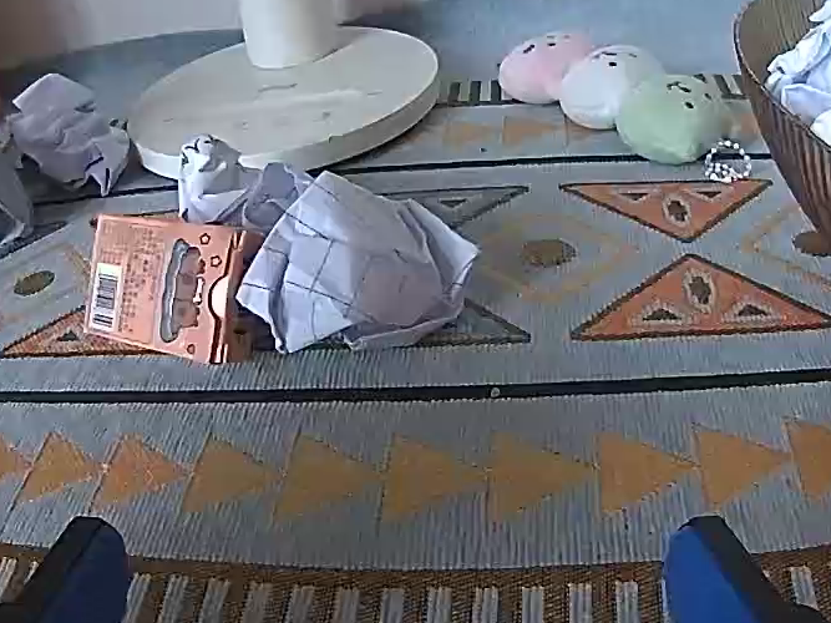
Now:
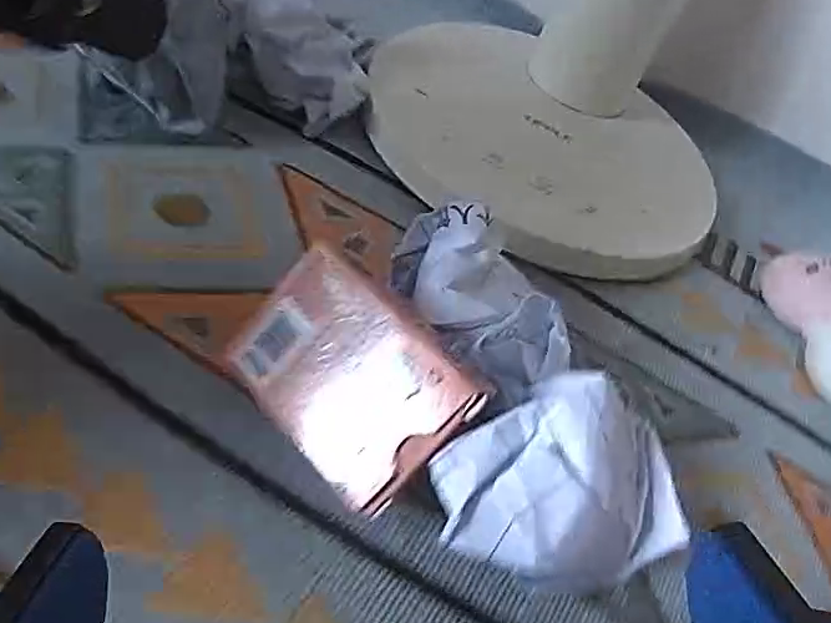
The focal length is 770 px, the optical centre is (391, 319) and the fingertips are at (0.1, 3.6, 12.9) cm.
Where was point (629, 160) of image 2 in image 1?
[345, 67]
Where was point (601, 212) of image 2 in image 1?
[335, 111]
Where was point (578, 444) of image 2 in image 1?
[326, 220]
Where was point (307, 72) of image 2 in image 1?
[77, 150]
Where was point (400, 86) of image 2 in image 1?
[155, 125]
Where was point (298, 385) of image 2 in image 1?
[134, 311]
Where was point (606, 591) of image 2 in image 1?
[444, 327]
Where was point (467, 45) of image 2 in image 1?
[197, 74]
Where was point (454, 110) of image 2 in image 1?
[201, 117]
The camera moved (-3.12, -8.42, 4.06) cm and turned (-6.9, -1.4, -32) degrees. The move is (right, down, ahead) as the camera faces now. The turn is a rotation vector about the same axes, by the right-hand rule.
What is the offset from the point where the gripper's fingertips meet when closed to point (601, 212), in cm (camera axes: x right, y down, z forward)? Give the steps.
In image 1: (335, 111)
Lens distortion: small
Corrected for the turn = (335, 111) rotated by (6.9, 1.4, 32) degrees = (501, 20)
Shift in y = 20 - 212 = -192 px
Pixels from centre = 20 - 319 = -299 px
Depth = (focal length * move down - pixels from centre * move ahead) / shift = (770 * (-8.42) - (-299) * 4.06) / (-192) = (-6483.4 - (-1213.94)) / (-192) = -5269.46 / (-192) = 27.4 cm
Right of the camera: about 7.7 cm
Down from the camera: about -4.0 cm
Offset = (right, down, depth) - fingertips = (7.7, -4.0, 27.4) - (0.1, 3.6, 12.9) = (7.6, -7.6, 14.5) cm
Would the fingertips close on that exact spot? no
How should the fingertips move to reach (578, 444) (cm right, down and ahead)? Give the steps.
In image 1: (326, 220)
Lens distortion: small
Corrected for the turn = (326, 220) rotated by (6.9, 1.4, 32) degrees = (432, 114)
Shift in y = 114 - 444 = -330 px
Pixels from centre = 114 - 319 = -205 px
Depth = (focal length * move down - pixels from centre * move ahead) / shift = (770 * (-8.42) - (-205) * 4.06) / (-330) = (-6483.4 - (-832.3)) / (-330) = -5651.1 / (-330) = 17.1 cm
Right of the camera = (x - centre x) * depth / focal length = (578 - 391) * 17.1 / 770 = 4.2 cm
Down from the camera = (y - centre y) * depth / focal length = (444 - 319) * 17.1 / 770 = 2.8 cm
Offset = (right, down, depth) - fingertips = (4.2, 2.8, 17.1) - (0.1, 3.6, 12.9) = (4.1, -0.8, 4.2) cm
Would the fingertips close on that exact spot? no
